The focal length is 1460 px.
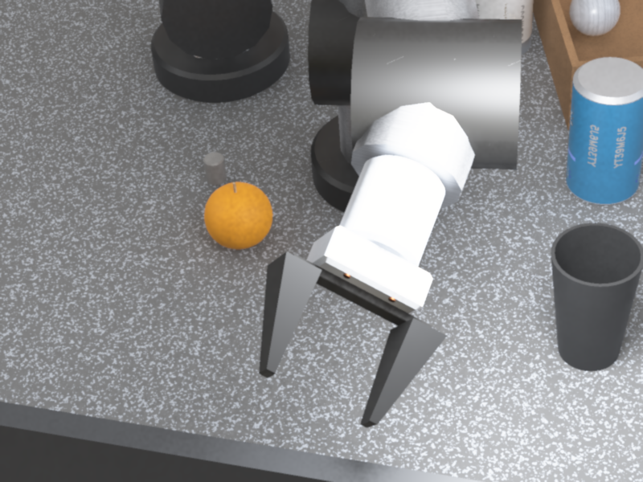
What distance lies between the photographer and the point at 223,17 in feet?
4.62

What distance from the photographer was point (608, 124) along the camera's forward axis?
125.2 centimetres

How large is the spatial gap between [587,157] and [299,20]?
1.354 feet

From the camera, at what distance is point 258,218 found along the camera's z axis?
1.27m

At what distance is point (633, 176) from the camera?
4.273ft

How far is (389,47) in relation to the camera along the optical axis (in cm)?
97.8

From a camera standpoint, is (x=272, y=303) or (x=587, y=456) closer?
(x=272, y=303)

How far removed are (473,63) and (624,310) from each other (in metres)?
0.27

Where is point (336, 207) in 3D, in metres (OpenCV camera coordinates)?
(0.014, -0.030, 1.331)

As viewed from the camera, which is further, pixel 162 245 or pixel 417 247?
pixel 162 245

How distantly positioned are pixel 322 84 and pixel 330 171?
10.7 centimetres

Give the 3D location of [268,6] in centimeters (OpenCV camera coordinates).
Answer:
(-5.1, -22.6, 140.6)

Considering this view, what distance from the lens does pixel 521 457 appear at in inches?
43.94

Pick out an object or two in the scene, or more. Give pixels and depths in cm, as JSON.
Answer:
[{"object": "cylinder", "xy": [215, 169], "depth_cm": 135.6}, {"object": "can", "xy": [606, 131], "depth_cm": 125.7}]

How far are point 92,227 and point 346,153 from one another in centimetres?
24.2

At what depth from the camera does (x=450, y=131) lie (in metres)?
0.97

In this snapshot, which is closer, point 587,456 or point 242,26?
point 587,456

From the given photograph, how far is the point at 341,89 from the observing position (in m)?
1.24
